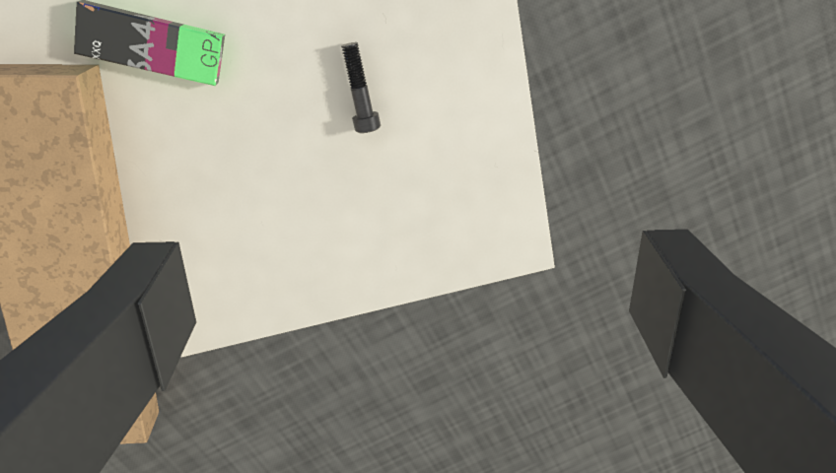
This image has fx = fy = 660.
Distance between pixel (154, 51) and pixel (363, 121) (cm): 9.2 cm
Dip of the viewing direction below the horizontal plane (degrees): 65°
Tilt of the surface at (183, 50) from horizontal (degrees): 0°
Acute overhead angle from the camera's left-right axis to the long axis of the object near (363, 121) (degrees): 80°
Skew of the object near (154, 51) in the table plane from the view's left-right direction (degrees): 15°
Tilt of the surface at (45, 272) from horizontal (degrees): 0°
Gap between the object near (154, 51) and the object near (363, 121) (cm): 5.0 cm
